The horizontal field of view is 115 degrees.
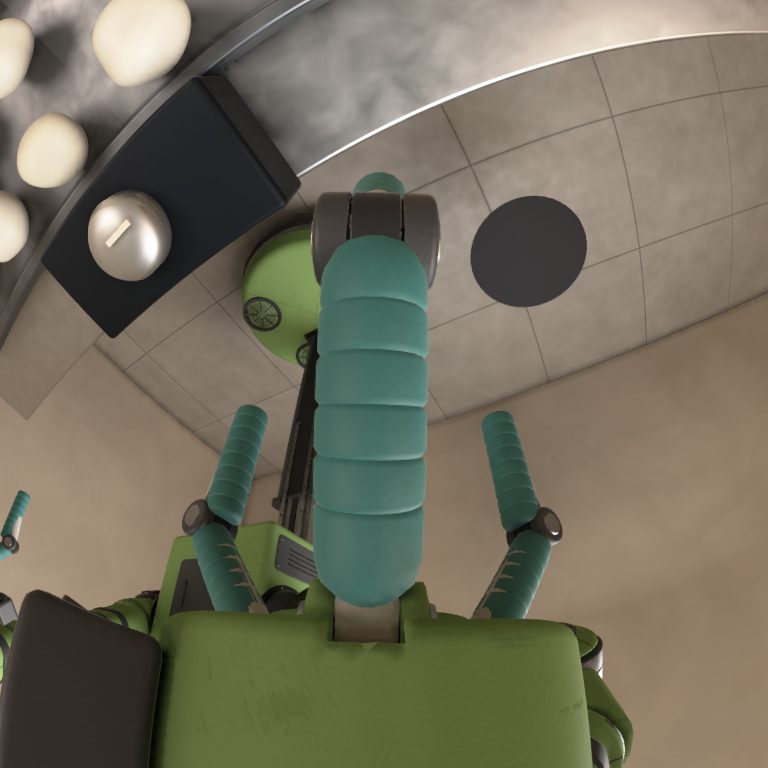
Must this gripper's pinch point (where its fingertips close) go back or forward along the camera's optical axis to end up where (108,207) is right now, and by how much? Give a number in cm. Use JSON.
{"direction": "forward", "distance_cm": 17.6}

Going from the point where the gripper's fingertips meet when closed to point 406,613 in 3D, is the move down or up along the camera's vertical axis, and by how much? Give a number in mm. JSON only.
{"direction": "down", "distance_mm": 36}

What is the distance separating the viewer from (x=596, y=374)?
5.358ft

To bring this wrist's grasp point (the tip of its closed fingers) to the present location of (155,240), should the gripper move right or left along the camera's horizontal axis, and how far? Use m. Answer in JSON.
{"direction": "left", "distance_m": 0.247}

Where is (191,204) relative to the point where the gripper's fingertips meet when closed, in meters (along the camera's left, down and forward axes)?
(0.208, -0.188, 0.219)

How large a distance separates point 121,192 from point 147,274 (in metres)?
0.104

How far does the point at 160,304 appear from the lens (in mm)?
1449

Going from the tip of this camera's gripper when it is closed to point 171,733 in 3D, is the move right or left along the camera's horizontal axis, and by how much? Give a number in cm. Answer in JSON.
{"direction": "left", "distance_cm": 2.4}

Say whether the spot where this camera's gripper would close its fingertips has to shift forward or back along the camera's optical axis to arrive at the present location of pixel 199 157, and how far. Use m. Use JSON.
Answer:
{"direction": "forward", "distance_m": 0.183}

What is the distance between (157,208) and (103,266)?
0.099 metres

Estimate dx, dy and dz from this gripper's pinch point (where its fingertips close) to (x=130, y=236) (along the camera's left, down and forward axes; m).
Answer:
(0.271, -0.151, 0.198)

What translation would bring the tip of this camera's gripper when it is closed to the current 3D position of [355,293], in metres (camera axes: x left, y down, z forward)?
(0.000, -0.002, -0.090)

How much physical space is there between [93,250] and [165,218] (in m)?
0.100

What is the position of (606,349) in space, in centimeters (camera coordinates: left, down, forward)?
(-105.8, -16.4, 160.9)

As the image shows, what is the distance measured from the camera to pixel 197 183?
33.6 cm

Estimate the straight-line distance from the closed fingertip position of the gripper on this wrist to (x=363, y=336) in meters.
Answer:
0.091

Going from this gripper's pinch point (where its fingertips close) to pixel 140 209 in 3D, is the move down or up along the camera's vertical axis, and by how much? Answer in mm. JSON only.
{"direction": "up", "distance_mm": 179}

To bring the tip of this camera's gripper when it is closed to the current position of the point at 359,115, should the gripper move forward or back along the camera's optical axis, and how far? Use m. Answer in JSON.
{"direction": "forward", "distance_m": 0.234}

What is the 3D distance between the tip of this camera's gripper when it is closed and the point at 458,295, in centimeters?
138.3

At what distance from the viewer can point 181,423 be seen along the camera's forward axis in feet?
6.570
